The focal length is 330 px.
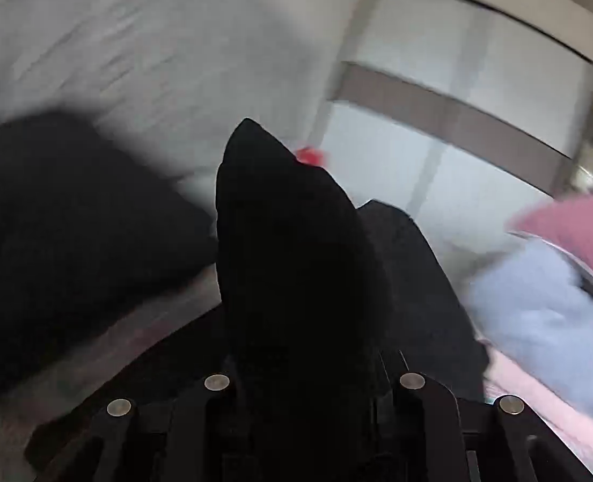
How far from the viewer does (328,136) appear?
6.837 ft

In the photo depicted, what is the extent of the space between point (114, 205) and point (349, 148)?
77.43 inches

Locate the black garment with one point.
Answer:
(282, 243)

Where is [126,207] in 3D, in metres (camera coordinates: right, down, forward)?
(-0.146, -0.027, 0.256)

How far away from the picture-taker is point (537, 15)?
1.390m

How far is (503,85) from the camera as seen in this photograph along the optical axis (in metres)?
1.639

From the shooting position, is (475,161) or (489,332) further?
(475,161)

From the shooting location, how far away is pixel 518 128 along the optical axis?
65.88 inches

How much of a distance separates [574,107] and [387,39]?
1390 millimetres

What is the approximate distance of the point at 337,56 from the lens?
1754 millimetres

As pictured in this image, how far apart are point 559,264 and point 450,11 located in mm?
2043

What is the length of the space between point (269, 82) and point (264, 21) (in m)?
0.233

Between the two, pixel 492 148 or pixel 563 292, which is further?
pixel 492 148

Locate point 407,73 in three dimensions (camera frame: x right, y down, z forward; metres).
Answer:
(0.704, -1.078, 1.835)

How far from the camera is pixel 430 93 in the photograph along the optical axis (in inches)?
71.65

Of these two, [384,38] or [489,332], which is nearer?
[489,332]

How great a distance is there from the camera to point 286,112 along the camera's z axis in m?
1.300

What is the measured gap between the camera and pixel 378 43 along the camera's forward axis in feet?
6.039
